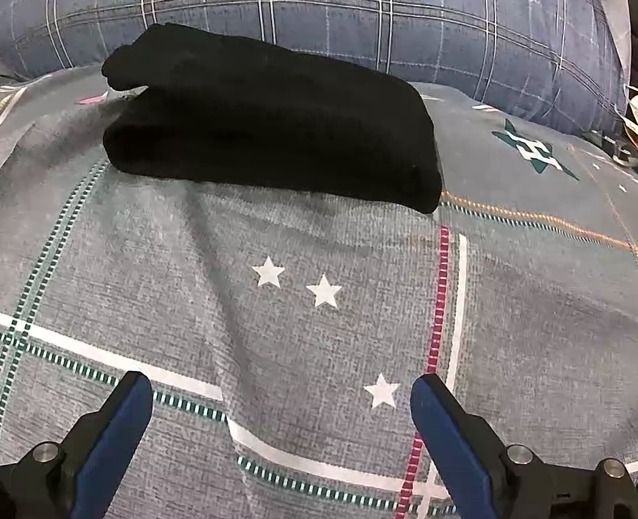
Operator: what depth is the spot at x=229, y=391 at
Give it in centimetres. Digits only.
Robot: 15.4
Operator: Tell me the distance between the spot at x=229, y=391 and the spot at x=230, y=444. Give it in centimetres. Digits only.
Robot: 2.4
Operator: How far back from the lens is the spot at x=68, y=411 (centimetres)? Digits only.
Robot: 13.4
